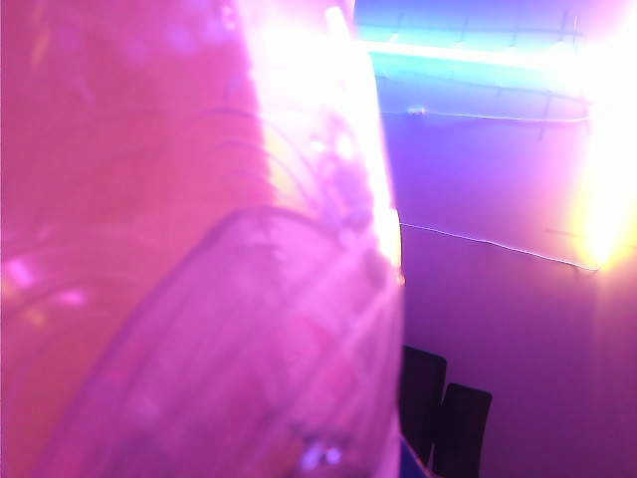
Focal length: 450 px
**How far would I have to move to get from the spot at pixel (422,235) to the spot at pixel (557,191) in a straight line?
A. 15 cm
B. 89 cm
C. 27 cm
D. 49 cm**
D

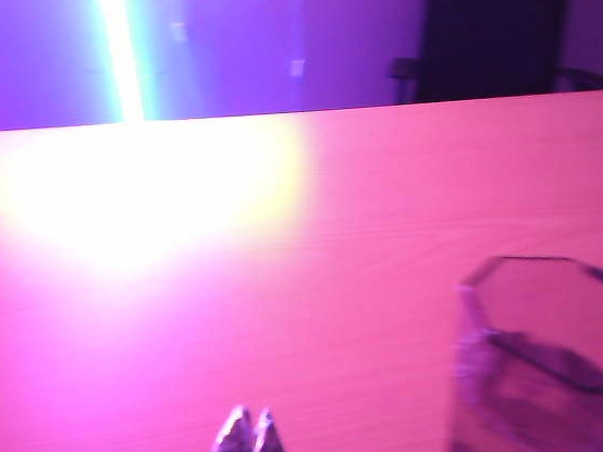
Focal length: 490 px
**How far would I have to move to get from the spot at pixel (526,129) to the mug seen at (549,373) in a straight line?
A. 29 cm
B. 60 cm
C. 14 cm
D. 7 cm**
B

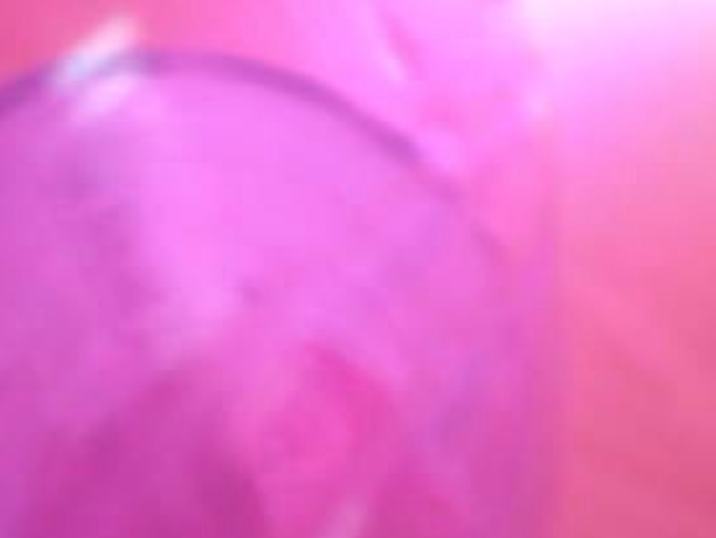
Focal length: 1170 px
**How far would I have to move to get from the spot at pixel (608,47) to the spot at pixel (647,487) in a straight line?
A. 17 cm
B. 9 cm**
A

